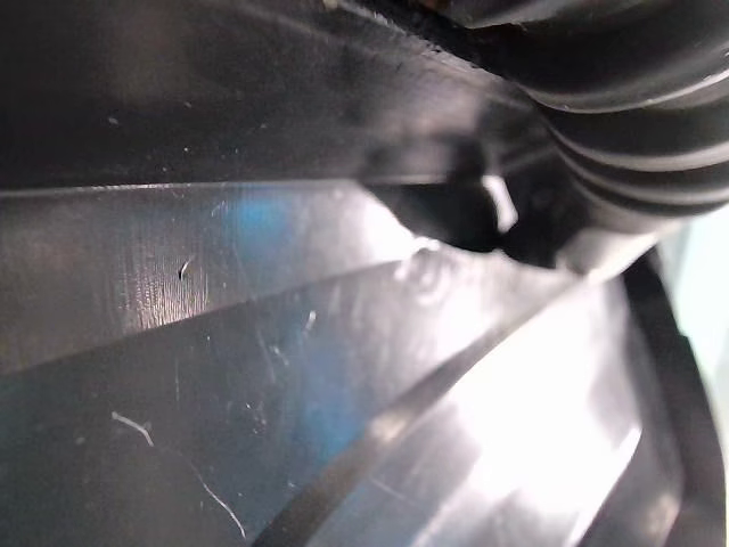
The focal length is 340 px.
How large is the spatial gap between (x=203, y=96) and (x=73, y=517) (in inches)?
3.75

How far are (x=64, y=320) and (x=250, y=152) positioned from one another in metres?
0.056

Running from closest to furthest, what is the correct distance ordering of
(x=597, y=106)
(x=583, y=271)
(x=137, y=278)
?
(x=597, y=106) → (x=137, y=278) → (x=583, y=271)

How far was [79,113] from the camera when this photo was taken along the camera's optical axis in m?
0.063

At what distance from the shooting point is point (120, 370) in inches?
3.13

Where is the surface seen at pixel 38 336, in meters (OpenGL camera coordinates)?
(-0.067, -0.010, -0.068)

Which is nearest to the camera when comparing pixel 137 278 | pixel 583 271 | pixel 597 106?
pixel 597 106

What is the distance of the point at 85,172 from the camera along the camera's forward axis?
0.073 metres

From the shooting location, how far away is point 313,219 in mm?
111

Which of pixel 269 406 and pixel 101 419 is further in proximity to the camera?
pixel 269 406

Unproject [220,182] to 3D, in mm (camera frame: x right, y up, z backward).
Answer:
(-42, 27, -93)

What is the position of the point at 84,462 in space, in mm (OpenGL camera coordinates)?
(-59, -36, -70)

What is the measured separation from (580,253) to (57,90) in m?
0.149

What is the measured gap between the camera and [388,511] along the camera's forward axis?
4.32 inches

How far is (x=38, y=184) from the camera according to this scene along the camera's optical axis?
0.069 m

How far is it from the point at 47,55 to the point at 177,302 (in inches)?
2.17

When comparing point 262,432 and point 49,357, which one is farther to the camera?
point 262,432

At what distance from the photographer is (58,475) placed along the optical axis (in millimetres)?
64

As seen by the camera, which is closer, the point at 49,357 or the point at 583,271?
the point at 49,357

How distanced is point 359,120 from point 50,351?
0.306 ft

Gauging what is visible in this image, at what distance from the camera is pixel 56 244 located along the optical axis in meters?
0.071

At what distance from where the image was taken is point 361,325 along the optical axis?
0.121 m

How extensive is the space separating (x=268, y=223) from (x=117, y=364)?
0.051m
